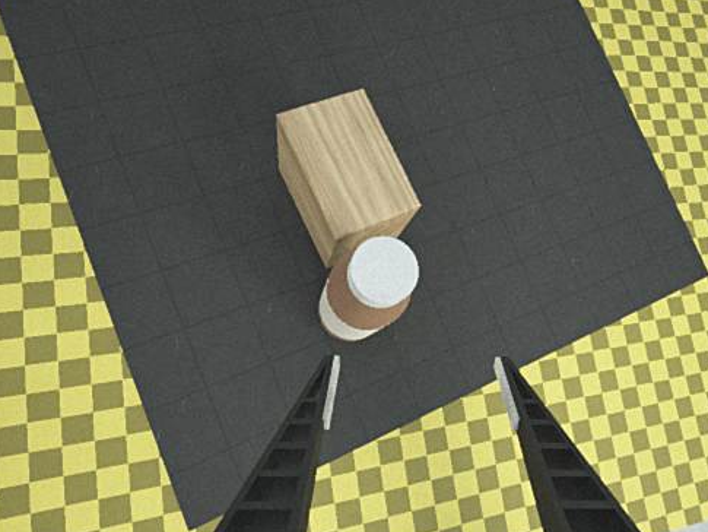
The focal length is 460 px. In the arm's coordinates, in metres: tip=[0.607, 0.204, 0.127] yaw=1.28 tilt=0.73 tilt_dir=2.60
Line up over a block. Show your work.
Block: at (343, 174)
Spot straight below the gripper: (362, 369)
Gap right in the picture ~ -0.025 m
Gap up in the picture ~ 0.106 m
Picture right, in the arm's axes = (cos(yaw), sin(yaw)) = (cos(1.28), sin(1.28)) = (0.287, 0.958)
Picture up, in the arm's axes = (-sin(yaw), cos(yaw)) = (-0.958, 0.287)
Move = gap right * picture right + gap up * picture up = -0.025 * (0.287, 0.958) + 0.106 * (-0.958, 0.287) = (-0.109, 0.006) m
Goal = tip + move = (0.607, 0.204) + (-0.109, 0.006) = (0.498, 0.210) m
Distance to move = sqrt((-0.109)**2 + 0.006**2) = 0.109 m
Lined up before the move (within 0.02 m)? 0.109 >= 0.02, so no
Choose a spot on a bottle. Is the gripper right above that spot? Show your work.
Bottle: at (372, 284)
Spot straight below the gripper: (362, 369)
Gap right in the picture ~ -0.015 m (measured parallel to the ground, though from here the point appears right of the landing spot)
Gap up in the picture ~ 0.033 m
Picture right, in the arm's axes = (cos(yaw), sin(yaw)) = (cos(1.28), sin(1.28)) = (0.287, 0.958)
Picture up, in the arm's axes = (-sin(yaw), cos(yaw)) = (-0.958, 0.287)
Move = gap right * picture right + gap up * picture up = -0.015 * (0.287, 0.958) + 0.033 * (-0.958, 0.287) = (-0.036, -0.005) m
Goal = tip + move = (0.607, 0.204) + (-0.036, -0.005) = (0.571, 0.199) m
Distance to move = sqrt((-0.036)**2 + (-0.005)**2) = 0.036 m
Lined up (within 0.02 m)? 0.036 >= 0.02, so no
